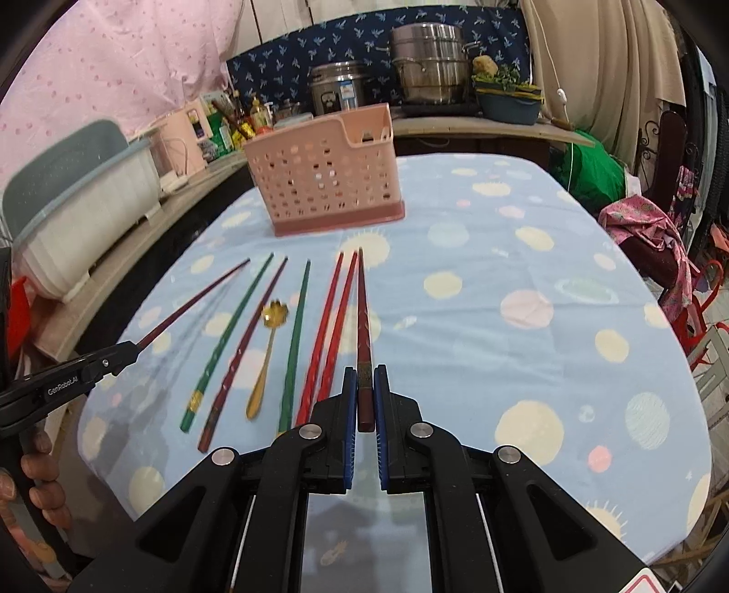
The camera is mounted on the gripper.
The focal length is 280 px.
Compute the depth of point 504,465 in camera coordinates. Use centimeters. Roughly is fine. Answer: about 6 centimeters
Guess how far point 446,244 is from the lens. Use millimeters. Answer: about 293 millimeters
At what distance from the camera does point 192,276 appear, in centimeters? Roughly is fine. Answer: about 36 centimeters
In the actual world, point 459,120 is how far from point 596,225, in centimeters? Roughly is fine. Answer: about 66 centimeters
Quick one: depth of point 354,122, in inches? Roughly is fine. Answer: about 12 inches
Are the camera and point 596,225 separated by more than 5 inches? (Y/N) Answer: Y
